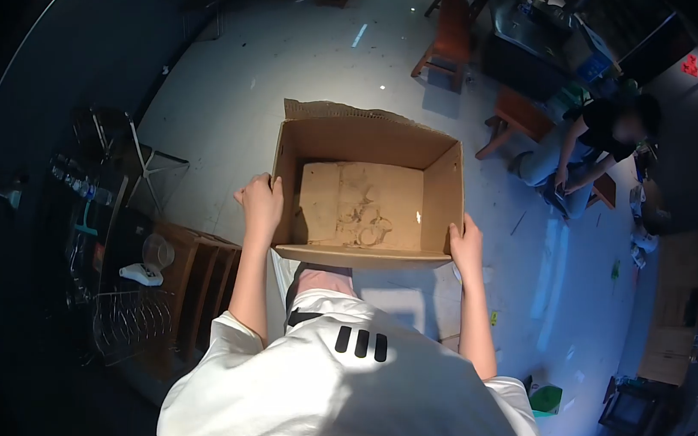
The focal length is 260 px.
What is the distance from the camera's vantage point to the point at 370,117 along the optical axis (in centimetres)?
46.0

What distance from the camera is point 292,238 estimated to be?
650 mm

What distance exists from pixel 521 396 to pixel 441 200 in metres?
0.448

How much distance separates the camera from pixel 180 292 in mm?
829

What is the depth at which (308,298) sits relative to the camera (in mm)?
603

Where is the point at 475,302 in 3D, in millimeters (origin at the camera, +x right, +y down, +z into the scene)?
(216, 145, 395)

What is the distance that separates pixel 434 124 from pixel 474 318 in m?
1.613

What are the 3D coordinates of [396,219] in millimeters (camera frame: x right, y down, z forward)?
(123, 3, 677)

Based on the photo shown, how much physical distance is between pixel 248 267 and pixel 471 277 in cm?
37.2

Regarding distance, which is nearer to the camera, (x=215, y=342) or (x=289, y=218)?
(x=215, y=342)

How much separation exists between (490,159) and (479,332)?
161.5cm

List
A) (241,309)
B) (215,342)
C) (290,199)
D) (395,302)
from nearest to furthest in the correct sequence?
(215,342) → (241,309) → (290,199) → (395,302)

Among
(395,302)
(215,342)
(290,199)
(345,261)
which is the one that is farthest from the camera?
(395,302)

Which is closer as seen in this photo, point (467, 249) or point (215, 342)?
point (215, 342)

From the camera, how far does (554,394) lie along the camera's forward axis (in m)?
1.213

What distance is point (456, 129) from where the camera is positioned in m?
1.723

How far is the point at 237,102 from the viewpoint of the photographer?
1685mm

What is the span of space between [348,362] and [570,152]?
167.6 cm

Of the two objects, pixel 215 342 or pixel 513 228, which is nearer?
pixel 215 342

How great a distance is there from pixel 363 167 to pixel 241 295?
0.447 m

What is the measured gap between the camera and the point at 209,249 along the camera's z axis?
0.960 meters

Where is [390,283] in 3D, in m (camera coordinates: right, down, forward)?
(0.245, 0.393, 1.524)

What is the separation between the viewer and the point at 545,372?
4.511 ft
